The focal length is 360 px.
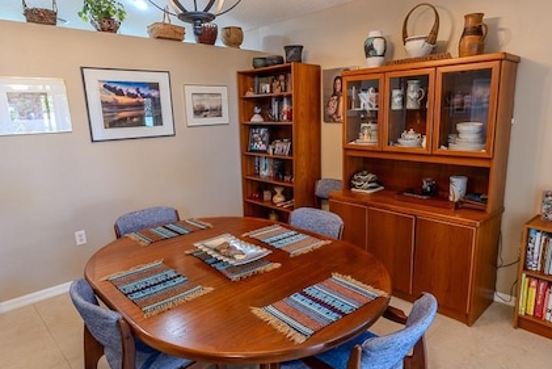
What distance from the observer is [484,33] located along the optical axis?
221 centimetres

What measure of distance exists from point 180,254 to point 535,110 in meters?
2.36

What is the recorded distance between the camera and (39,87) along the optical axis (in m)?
2.73

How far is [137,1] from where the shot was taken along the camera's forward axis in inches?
160

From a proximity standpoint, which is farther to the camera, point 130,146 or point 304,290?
point 130,146

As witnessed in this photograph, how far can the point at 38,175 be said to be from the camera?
2.82m

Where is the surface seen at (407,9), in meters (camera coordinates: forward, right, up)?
(2.78, 1.03, 1.37)

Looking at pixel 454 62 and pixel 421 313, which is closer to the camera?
pixel 421 313

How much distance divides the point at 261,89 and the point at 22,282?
8.73ft

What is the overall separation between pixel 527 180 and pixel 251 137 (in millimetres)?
2593

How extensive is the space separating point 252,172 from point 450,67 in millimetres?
2343

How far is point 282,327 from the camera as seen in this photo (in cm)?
120

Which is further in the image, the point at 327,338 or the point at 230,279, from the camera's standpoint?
the point at 230,279

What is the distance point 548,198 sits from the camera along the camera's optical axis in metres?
2.19

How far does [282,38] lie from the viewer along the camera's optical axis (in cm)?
386

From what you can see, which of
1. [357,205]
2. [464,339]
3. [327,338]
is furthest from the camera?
[357,205]

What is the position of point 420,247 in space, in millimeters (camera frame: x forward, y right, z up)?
(2464, 1013, -440)

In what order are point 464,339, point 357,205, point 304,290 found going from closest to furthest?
point 304,290, point 464,339, point 357,205

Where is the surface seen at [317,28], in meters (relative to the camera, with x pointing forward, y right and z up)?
(3.46, 0.41, 1.51)

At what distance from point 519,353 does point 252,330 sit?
5.99 feet

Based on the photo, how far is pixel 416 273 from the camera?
2.52 meters

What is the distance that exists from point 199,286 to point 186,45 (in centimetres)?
262

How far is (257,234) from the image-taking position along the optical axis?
6.86 ft
